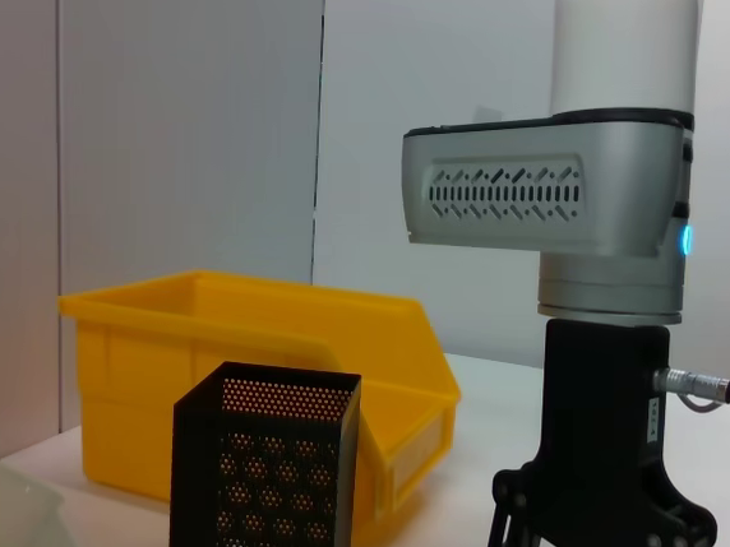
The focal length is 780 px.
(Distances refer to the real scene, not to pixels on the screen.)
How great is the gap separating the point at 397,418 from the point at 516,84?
0.459 m

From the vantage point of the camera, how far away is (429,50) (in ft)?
2.847

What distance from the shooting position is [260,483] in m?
0.325

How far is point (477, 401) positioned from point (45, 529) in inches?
17.06

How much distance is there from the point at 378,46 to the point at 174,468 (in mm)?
663

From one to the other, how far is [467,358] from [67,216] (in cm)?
45.2

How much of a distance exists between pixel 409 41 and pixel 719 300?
1.971m

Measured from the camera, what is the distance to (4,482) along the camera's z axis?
372mm

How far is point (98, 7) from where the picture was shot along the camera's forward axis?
0.569 metres

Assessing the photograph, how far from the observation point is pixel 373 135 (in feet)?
2.962

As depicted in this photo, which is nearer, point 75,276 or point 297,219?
point 75,276

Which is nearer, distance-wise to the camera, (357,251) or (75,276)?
(75,276)

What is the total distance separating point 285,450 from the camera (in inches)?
12.64

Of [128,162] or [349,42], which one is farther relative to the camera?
[349,42]

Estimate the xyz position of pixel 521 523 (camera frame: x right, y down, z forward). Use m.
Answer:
(0.060, 0.096, 0.301)

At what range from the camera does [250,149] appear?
784mm

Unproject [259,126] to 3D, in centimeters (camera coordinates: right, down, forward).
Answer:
(-10.8, -15.1, 79.9)

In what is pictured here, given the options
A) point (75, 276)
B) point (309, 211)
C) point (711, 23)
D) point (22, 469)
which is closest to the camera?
point (22, 469)

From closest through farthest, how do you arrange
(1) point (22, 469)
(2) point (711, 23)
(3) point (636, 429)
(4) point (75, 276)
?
(3) point (636, 429) → (1) point (22, 469) → (4) point (75, 276) → (2) point (711, 23)

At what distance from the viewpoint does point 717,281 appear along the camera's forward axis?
2484mm

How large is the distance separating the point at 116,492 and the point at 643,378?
1.127 ft

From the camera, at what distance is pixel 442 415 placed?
498 mm

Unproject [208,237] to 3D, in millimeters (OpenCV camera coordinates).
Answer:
(-147, -34, 730)
